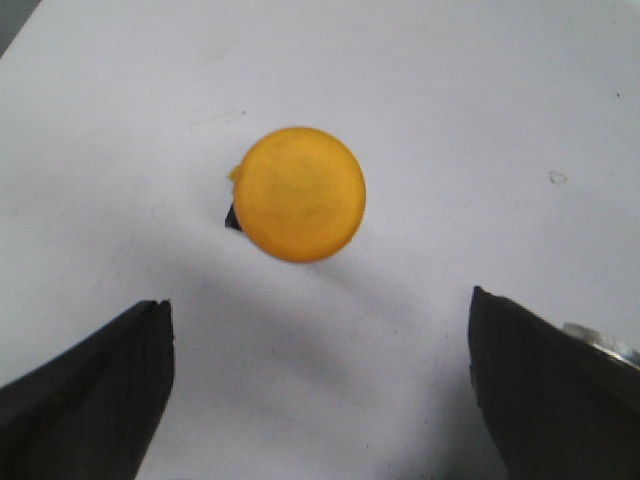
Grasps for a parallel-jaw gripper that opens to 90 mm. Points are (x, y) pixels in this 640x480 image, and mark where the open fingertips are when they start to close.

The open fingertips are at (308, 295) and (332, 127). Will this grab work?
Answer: Yes

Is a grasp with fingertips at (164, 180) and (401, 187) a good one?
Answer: Yes

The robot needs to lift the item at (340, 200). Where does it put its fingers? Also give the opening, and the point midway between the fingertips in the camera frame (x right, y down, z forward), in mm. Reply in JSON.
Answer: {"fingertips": [[231, 133], [344, 275]], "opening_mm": 62, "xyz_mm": [-11, -4, 169]}

